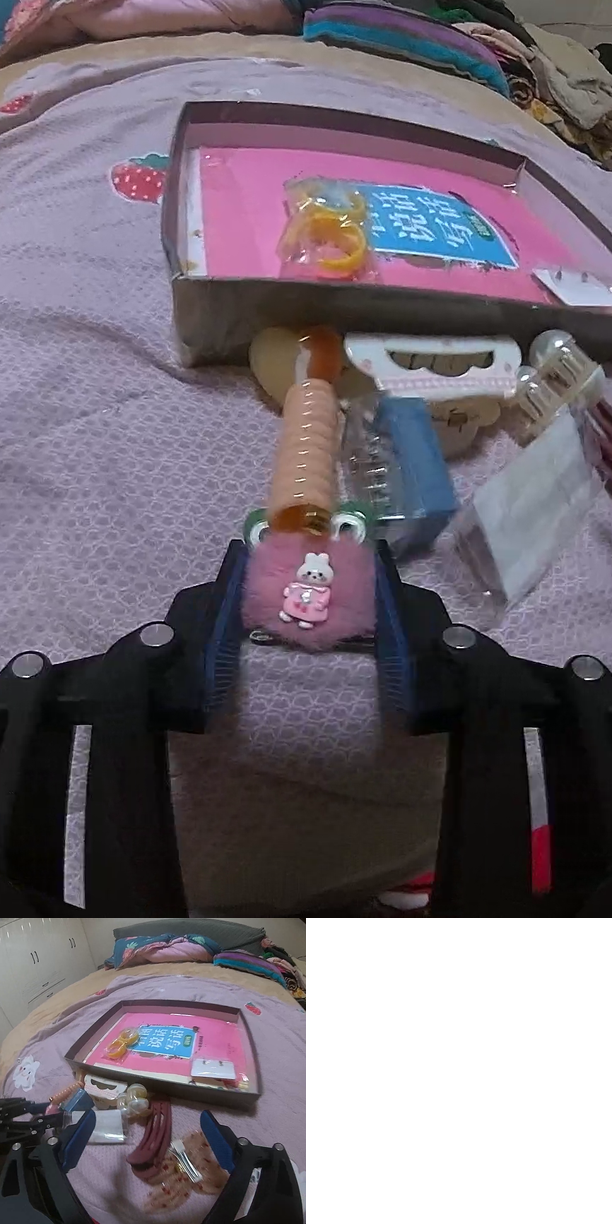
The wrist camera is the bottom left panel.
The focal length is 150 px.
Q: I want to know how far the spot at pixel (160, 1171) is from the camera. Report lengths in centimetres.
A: 11.0 centimetres
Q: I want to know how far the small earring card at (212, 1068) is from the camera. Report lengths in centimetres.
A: 19.7 centimetres
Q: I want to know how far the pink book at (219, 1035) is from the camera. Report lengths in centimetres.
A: 26.0 centimetres
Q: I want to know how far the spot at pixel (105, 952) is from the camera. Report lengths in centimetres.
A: 185.4 centimetres
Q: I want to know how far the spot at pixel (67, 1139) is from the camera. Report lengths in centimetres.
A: 6.8 centimetres
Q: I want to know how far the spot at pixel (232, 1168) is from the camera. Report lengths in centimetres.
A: 5.8 centimetres
